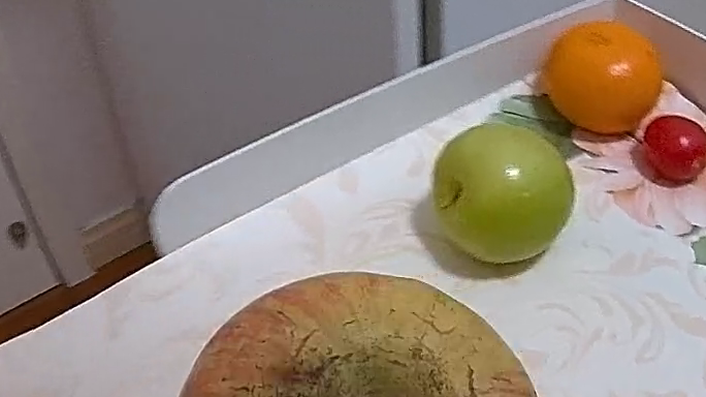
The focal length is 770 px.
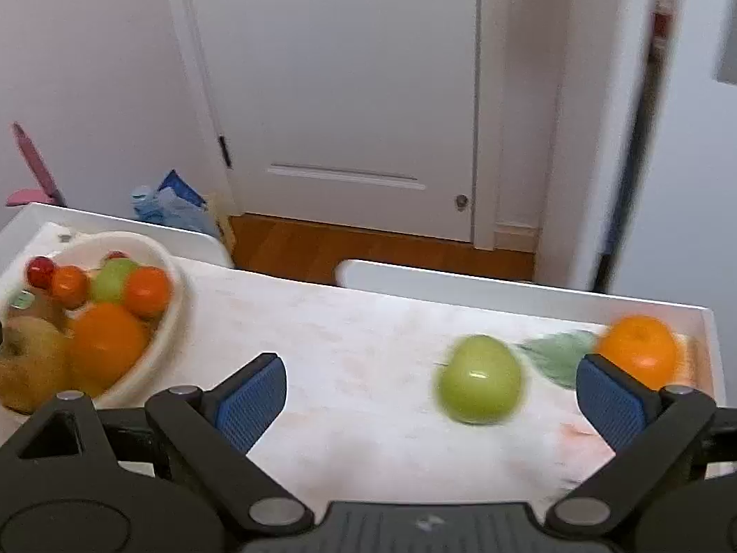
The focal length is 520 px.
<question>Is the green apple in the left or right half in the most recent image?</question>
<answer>right</answer>
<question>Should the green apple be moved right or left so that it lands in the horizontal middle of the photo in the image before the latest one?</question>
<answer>left</answer>
